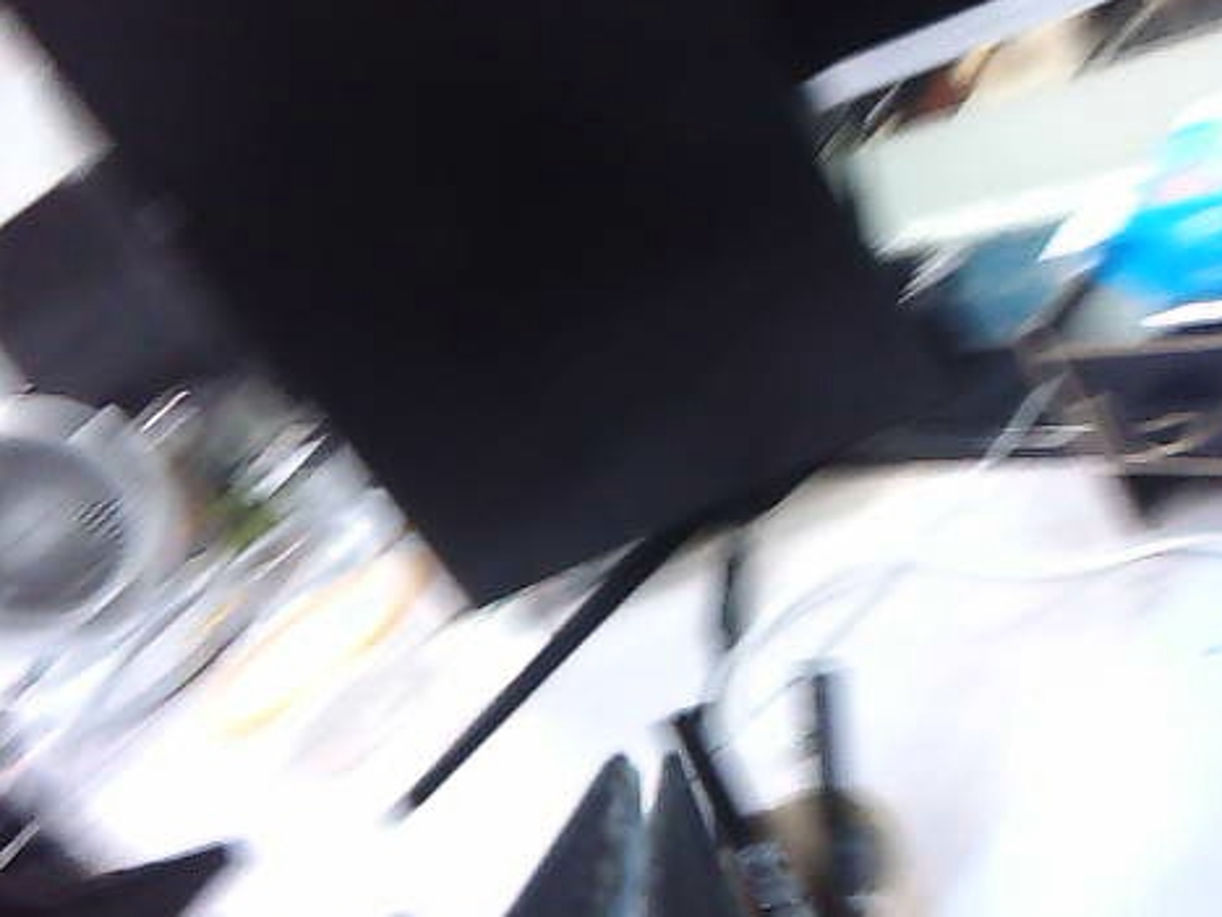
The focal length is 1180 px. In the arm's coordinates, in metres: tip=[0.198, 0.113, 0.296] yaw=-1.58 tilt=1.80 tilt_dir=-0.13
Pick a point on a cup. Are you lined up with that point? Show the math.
Cup: pixel (818, 871)
Where the gripper would land if lowered straight down: below the picture
Offset right in the picture ~ -0.075 m
Offset up in the picture ~ 0.228 m
Picture right, in the arm's axes = (cos(yaw), sin(yaw)) = (cos(-1.58), sin(-1.58)) = (-0.009, -1.000)
Picture up, in the arm's axes = (-sin(yaw), cos(yaw)) = (1.000, -0.009)
Move = offset right * picture right + offset up * picture up = -0.075 * (-0.009, -1.000) + 0.228 * (1.000, -0.009) = (0.229, 0.073) m
Goal = tip + move = (0.198, 0.113) + (0.229, 0.073) = (0.427, 0.186) m
Distance to move = sqrt(0.229**2 + 0.073**2) = 0.240 m
Lined up (within 0.02 m)? 0.240 >= 0.02, so no
